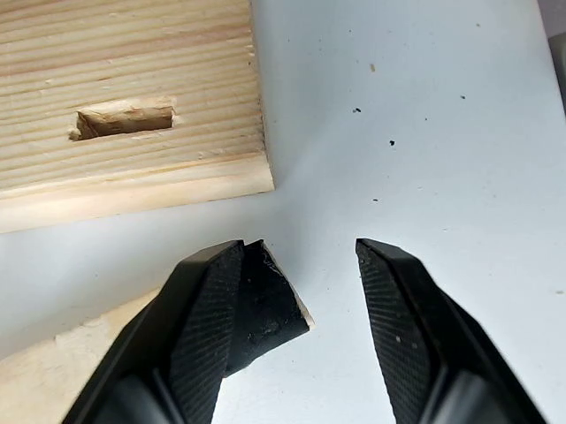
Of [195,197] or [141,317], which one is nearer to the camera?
[141,317]

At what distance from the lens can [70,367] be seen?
0.095 meters

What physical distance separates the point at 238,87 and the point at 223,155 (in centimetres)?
3.4

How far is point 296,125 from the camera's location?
0.138 meters

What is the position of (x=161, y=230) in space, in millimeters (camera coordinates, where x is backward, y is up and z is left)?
(-121, 0, 59)

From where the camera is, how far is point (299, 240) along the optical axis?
120mm

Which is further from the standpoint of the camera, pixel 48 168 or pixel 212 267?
pixel 48 168

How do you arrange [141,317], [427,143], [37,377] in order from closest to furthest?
1. [141,317]
2. [37,377]
3. [427,143]

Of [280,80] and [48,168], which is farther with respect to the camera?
[280,80]

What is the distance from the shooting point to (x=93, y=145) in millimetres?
109

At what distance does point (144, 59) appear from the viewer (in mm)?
122

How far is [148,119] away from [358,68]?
0.363 ft

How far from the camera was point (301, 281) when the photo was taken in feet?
0.379

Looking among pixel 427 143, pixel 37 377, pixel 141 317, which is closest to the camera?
pixel 141 317

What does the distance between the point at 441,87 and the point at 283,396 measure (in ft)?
0.544

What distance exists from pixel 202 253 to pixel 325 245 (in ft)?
0.183

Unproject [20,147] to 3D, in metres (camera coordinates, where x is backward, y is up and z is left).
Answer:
(-0.110, 0.034, 0.113)

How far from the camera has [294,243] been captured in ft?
0.394

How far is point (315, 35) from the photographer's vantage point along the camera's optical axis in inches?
6.04

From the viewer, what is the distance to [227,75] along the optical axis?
0.118 meters

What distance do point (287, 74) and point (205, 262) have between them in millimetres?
122

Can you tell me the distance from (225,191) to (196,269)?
2.20 inches

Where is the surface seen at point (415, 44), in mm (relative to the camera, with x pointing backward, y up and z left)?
(-149, 103, -68)
